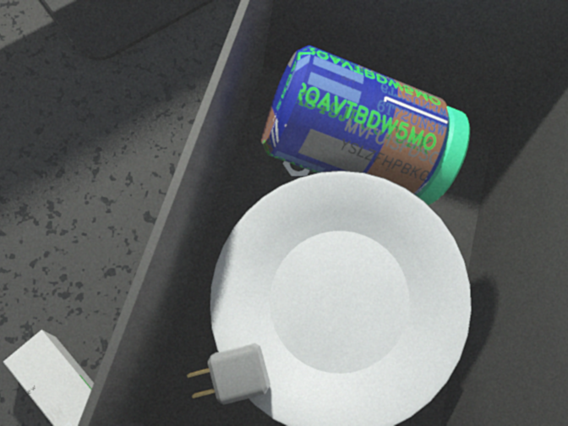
What's the z-distance of the plate at 343,300 from the camera? 0.376 meters.
How far from the camera would you say the surface at 450,277 is? 0.345 meters.
Of the jar at 364,125 and the surface at 307,171, which is a longer way from the camera? The surface at 307,171.
Compute the depth of the plug at 237,374 in camera coordinates. 0.342 meters.
Judging from the image, how far is the surface at 5,140 from the jar at 364,125? 0.370 meters.
how much further back is the surface at 5,140 compared to the surface at 416,349 0.199 meters.
depth check: the surface at 144,161 vs the surface at 148,358, which is farther The surface at 144,161.
